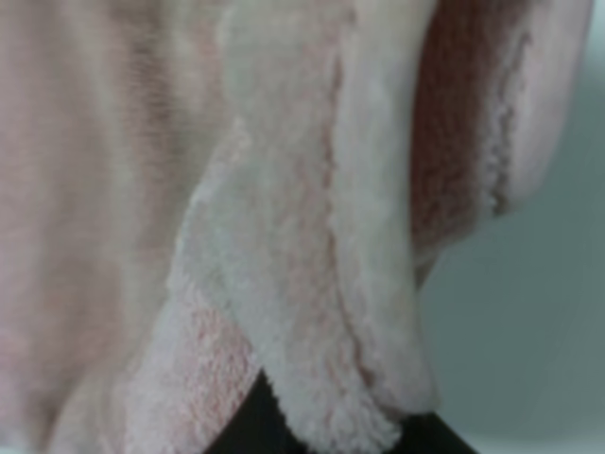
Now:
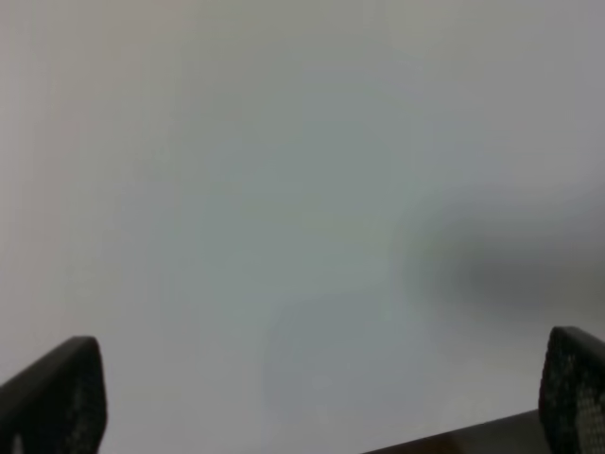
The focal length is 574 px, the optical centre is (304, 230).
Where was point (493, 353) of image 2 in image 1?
out of view
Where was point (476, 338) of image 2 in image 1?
out of view
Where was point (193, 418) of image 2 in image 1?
out of view
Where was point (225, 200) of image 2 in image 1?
out of view
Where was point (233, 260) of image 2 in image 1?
out of view
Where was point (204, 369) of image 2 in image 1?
out of view
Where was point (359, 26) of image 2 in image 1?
out of view
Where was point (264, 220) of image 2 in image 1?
out of view
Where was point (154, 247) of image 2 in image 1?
out of view
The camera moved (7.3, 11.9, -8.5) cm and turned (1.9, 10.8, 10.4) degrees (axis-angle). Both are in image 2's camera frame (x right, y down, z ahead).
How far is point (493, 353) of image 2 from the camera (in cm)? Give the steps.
Same point in image 1: out of view, so can't triangulate
Depth ≈ 35.0 cm
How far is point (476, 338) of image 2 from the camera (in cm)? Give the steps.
Same point in image 1: out of view, so can't triangulate
Depth ≈ 34.6 cm
